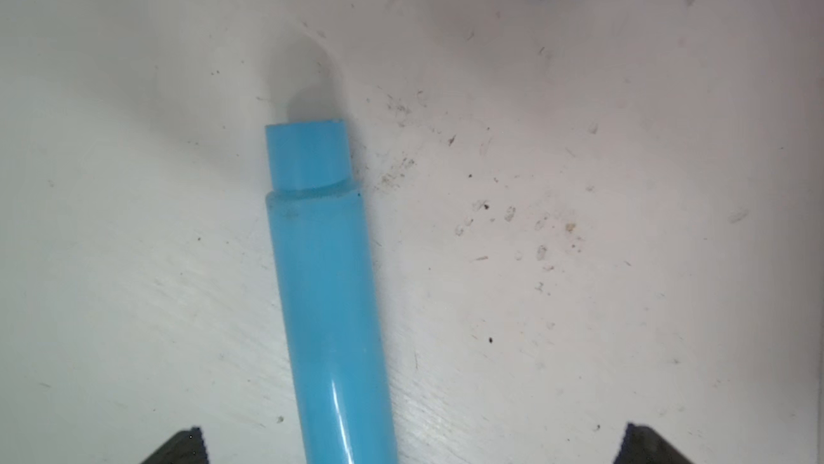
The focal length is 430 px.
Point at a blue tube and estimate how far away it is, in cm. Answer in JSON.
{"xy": [315, 203], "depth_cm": 12.4}
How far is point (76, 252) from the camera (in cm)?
14.2
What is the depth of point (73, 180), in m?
0.137
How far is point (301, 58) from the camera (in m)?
0.141
